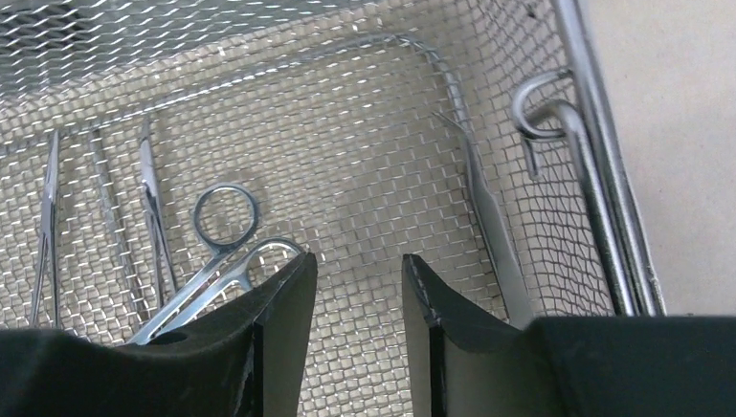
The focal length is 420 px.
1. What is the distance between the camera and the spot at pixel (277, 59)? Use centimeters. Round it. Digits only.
17
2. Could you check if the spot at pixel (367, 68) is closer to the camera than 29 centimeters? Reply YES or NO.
YES.
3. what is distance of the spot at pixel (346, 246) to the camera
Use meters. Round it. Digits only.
0.17
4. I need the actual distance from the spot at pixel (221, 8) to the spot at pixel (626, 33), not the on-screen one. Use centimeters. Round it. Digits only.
16
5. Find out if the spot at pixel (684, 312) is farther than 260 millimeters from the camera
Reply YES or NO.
NO.
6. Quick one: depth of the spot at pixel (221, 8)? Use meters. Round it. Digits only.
0.17
